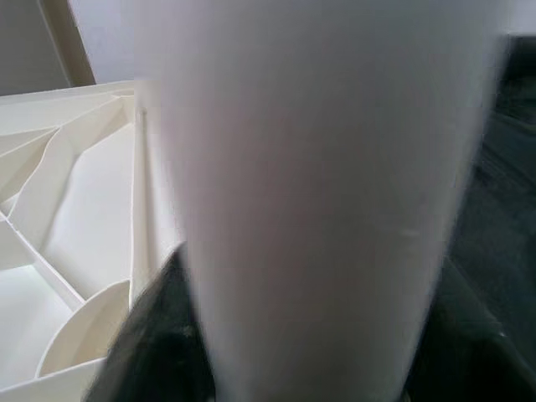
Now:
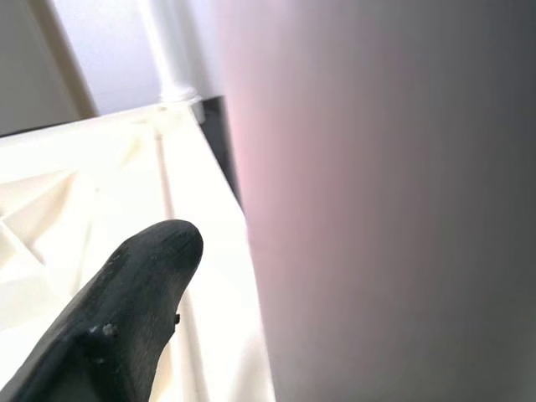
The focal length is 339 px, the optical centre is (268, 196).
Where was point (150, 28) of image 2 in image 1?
out of view
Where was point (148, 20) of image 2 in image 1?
out of view
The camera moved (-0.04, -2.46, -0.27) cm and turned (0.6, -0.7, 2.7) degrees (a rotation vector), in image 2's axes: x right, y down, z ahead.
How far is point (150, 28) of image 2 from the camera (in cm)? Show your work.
Same point in image 1: out of view, so can't triangulate
Depth by eye ~ 42.8 cm
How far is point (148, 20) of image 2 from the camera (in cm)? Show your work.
Same point in image 1: out of view, so can't triangulate
Depth by eye ~ 42.3 cm
